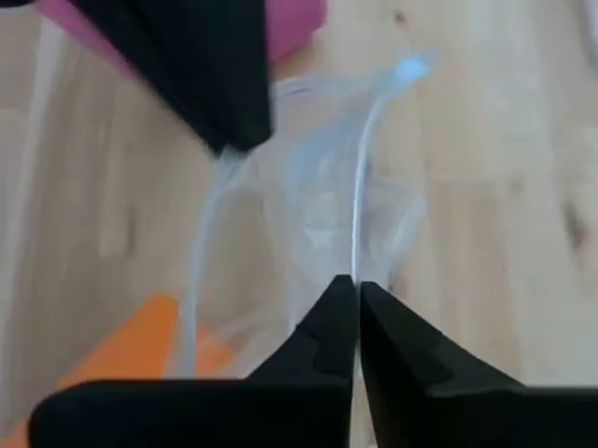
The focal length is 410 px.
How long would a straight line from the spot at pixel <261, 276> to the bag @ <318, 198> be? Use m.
About 0.053 meters.
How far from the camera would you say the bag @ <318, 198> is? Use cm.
Looks like 22.4 centimeters.
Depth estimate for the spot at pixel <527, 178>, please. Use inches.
It's 9.3 inches away.
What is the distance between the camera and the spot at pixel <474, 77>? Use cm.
Maybe 25.1 centimeters.
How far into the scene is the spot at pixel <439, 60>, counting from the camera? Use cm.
Around 25.2 centimeters.
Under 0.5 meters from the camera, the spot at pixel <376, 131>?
yep
